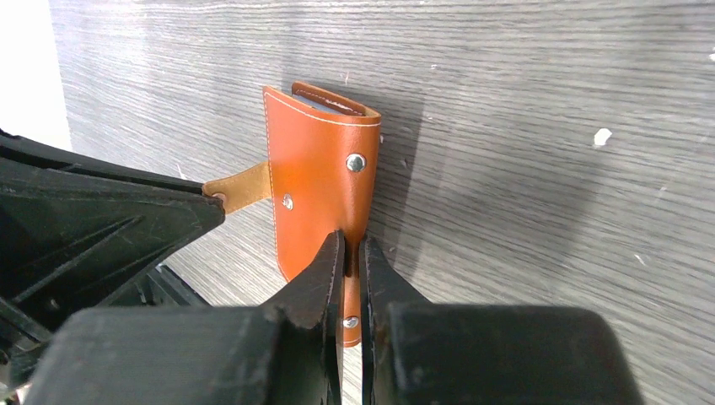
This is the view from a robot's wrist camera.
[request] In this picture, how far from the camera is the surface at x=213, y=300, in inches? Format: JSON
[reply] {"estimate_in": 11.7}
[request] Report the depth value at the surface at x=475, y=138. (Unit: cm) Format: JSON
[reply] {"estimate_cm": 13.1}
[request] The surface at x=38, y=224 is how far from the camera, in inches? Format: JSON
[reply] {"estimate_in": 5.1}
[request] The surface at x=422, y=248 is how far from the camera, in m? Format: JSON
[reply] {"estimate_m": 0.156}
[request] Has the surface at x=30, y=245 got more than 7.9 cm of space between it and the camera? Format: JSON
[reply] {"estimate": true}
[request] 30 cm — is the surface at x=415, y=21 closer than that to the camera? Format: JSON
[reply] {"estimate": true}
